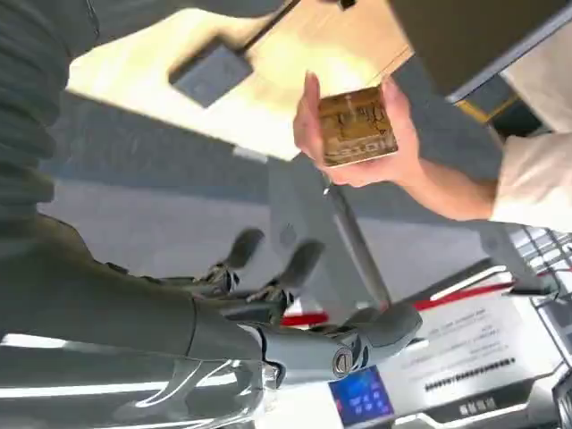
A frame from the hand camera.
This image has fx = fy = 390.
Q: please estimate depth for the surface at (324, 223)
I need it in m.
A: 1.521 metres, roughly.
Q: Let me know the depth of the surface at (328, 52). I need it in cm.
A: About 42.2 centimetres.
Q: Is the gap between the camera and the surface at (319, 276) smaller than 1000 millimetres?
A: no
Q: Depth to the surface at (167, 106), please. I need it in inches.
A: The depth is 16.9 inches.
